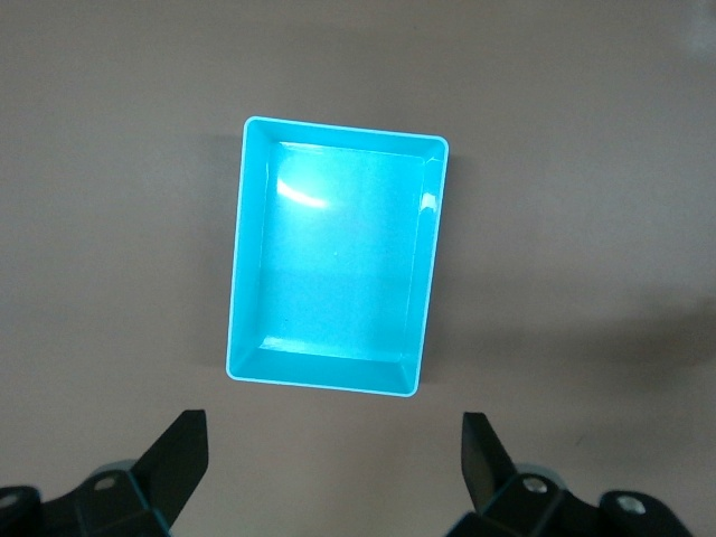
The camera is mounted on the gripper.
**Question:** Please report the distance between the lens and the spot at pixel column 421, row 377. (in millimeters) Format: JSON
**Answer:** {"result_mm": 647}

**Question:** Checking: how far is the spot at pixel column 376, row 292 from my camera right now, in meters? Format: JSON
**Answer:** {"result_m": 0.631}

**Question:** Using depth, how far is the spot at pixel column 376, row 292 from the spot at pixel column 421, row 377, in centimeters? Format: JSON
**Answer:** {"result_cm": 14.5}

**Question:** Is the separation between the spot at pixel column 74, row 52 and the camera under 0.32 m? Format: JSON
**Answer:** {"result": false}

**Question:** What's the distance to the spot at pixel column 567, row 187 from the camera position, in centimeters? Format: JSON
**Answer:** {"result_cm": 61.6}

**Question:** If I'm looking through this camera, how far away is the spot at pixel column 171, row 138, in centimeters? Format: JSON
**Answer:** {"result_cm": 59.9}

